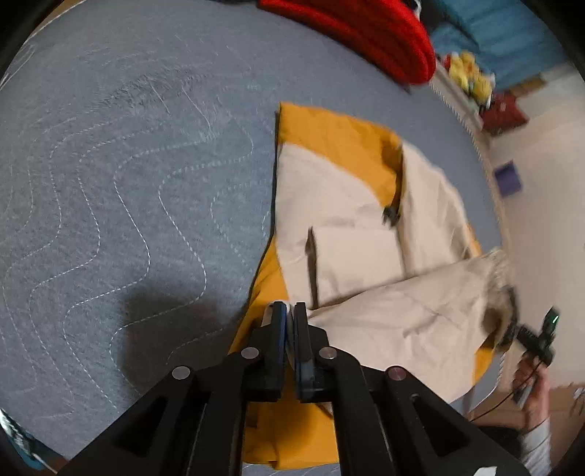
<question>depth from camera for the surface at 459,115</question>
<answer>90.6 centimeters</answer>
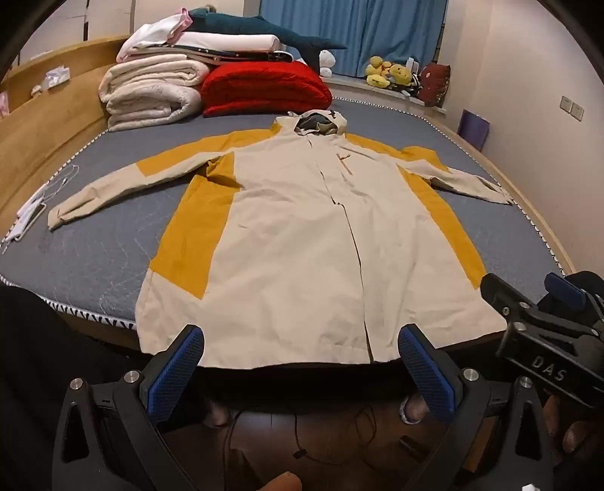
<question>depth from camera for the surface at 347,230</question>
<answer>34.2 centimeters</answer>
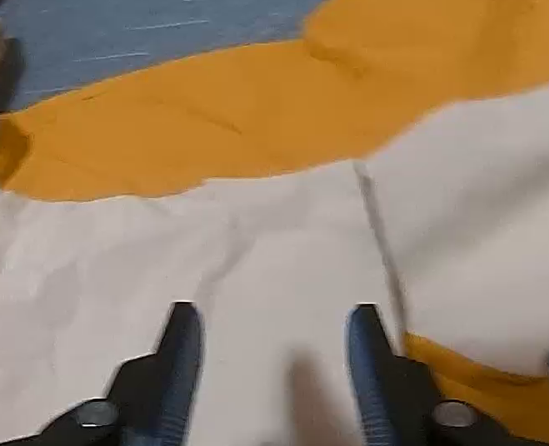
<question>depth from camera for the surface at 60,270</question>
<answer>26.4 centimeters</answer>
